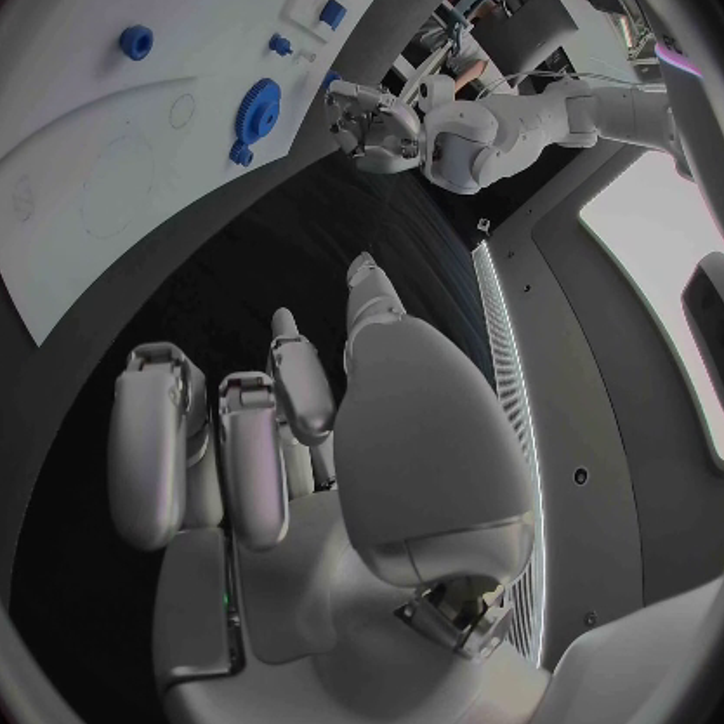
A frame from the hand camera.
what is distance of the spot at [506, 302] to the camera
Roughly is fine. 2.1 m.
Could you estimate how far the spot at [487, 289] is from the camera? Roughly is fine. 2.4 m.
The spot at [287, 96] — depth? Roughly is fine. 0.2 m.
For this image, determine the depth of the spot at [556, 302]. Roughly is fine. 1.6 m.
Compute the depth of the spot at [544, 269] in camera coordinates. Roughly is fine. 1.8 m.
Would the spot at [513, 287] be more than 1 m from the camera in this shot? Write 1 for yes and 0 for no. 1
